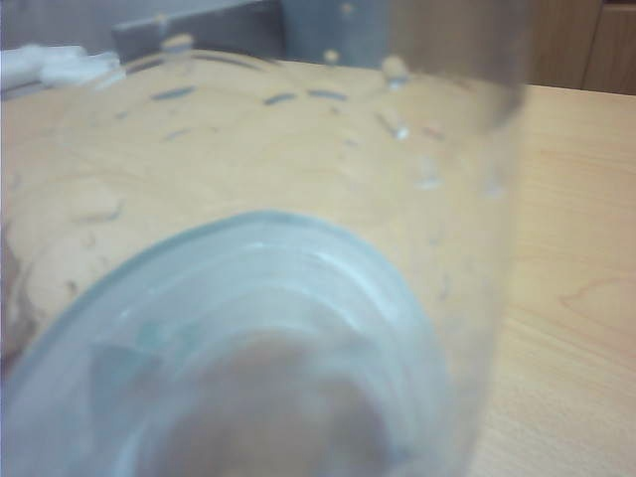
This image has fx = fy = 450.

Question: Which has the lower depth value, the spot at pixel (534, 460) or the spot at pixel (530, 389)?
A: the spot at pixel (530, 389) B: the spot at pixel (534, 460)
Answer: B: the spot at pixel (534, 460)

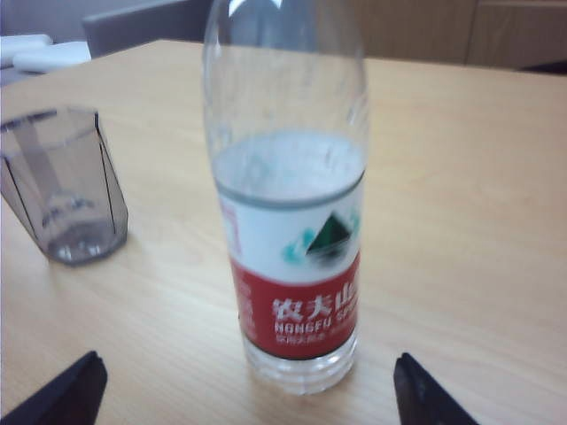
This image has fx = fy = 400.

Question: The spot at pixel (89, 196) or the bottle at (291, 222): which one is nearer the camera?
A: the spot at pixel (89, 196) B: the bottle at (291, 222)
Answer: B: the bottle at (291, 222)

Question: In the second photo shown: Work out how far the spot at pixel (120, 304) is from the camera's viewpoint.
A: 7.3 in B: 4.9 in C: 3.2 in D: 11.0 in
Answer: D: 11.0 in

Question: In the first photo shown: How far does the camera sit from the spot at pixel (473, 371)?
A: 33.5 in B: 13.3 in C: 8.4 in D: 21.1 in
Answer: C: 8.4 in

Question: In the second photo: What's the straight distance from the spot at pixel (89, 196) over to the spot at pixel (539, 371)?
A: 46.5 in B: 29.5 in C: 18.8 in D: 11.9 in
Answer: D: 11.9 in

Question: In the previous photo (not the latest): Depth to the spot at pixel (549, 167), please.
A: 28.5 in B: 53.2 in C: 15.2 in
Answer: C: 15.2 in

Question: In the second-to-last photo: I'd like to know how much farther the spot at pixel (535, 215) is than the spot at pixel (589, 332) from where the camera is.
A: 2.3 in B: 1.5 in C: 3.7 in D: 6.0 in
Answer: C: 3.7 in

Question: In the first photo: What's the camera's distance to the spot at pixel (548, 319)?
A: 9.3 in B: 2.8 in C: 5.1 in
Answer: A: 9.3 in

